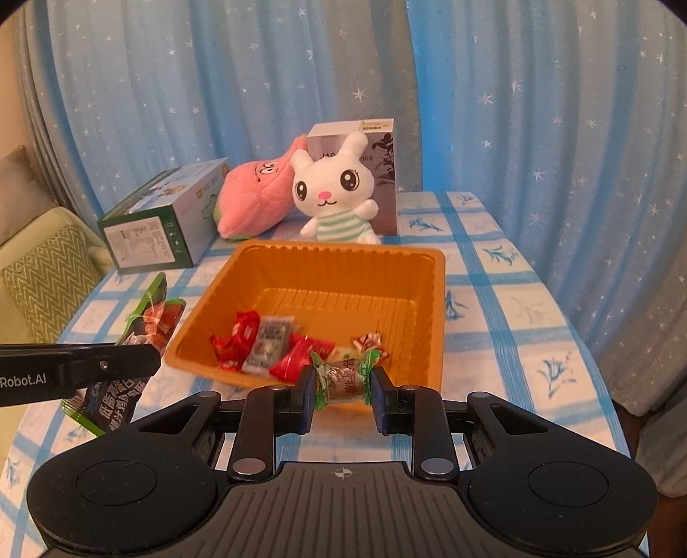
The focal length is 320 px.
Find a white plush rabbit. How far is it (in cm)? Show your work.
Location: (335, 193)
Edge pixels: (293, 199), (374, 186)
Size in pixels = √((374 - 293)² + (199 - 186)²) = 82 px
Real size ≈ 11.8 cm
Depth = focal length · real size / size in pixels = 320 · 11.8 / 82 = 46.0 cm
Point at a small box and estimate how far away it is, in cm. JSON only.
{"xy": [378, 172], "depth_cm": 46.6}
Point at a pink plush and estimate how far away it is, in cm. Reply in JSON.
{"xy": [253, 198], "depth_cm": 50.9}
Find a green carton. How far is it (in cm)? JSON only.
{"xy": [163, 223], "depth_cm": 47.3}
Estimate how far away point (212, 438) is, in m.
0.076
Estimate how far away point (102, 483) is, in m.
0.041
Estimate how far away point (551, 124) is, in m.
0.482
